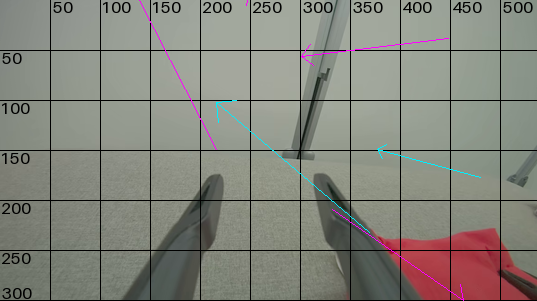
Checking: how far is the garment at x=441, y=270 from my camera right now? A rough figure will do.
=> Looks like 16 cm.
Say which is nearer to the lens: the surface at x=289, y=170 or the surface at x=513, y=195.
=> Looks like the surface at x=289, y=170.
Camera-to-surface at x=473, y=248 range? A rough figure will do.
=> 20 cm.
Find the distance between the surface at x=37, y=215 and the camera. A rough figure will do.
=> That's 21 cm.
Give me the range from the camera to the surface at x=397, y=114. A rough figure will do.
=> About 72 cm.
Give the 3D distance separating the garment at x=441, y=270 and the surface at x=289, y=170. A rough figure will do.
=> It's about 23 cm.
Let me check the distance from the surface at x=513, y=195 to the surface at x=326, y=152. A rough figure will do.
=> It comes to 46 cm.
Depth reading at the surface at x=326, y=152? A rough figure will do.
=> That's 75 cm.
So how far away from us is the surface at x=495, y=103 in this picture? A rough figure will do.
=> Depth: 74 cm.
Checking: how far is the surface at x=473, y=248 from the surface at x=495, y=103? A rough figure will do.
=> My estimate is 85 cm.
